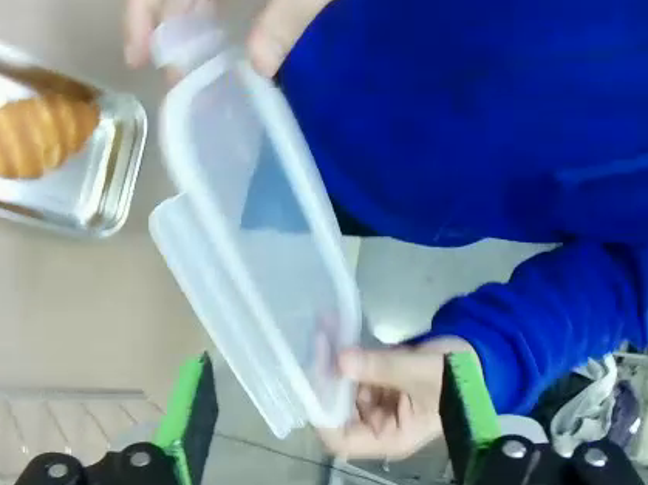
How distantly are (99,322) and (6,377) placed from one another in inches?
4.21

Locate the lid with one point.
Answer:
(255, 244)

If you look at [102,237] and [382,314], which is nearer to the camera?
[102,237]

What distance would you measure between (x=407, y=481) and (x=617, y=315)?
2068mm

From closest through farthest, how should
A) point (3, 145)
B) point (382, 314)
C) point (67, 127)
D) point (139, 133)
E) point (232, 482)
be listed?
point (3, 145) → point (67, 127) → point (139, 133) → point (232, 482) → point (382, 314)

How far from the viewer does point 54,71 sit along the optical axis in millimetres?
405

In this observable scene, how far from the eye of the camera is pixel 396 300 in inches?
87.34

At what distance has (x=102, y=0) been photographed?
1.564ft

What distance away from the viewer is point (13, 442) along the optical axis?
1.465ft

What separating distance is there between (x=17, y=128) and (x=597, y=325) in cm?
49.6

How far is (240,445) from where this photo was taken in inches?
67.03

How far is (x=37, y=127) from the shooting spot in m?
0.412

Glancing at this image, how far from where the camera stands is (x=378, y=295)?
2.141m

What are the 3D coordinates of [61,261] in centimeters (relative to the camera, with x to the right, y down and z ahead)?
(-24.2, 2.0, 47.8)

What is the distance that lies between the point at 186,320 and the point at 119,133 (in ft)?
0.674

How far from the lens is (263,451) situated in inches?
69.53

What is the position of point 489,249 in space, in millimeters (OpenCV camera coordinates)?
(814, 40, 2677)

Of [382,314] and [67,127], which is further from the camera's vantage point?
[382,314]
